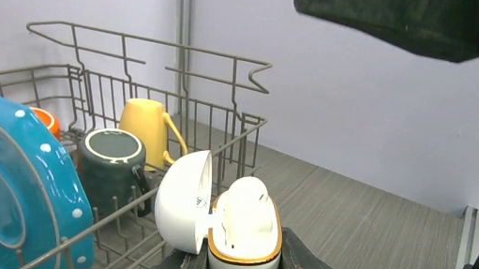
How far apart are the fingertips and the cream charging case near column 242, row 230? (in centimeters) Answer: 3.8
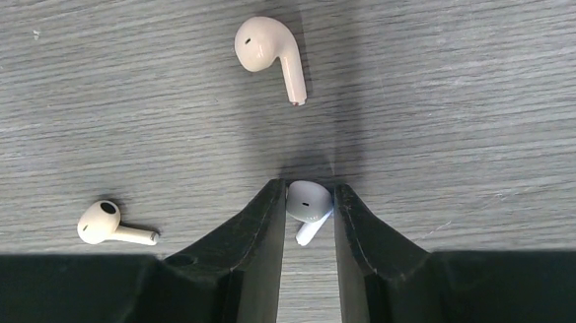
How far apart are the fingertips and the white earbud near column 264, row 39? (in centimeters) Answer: 6.2
